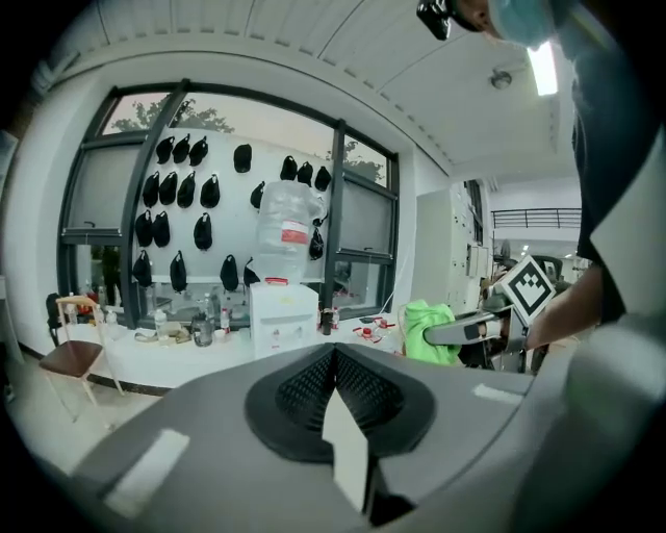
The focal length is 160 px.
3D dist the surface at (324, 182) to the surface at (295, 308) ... 121.0 cm
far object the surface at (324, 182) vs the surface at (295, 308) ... the surface at (324, 182)
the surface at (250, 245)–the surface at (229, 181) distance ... 54.4 cm
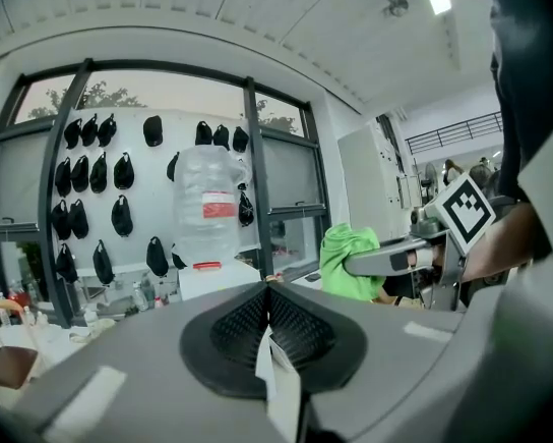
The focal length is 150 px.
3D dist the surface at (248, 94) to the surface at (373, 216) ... 179.0 cm
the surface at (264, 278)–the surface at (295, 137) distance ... 149.7 cm
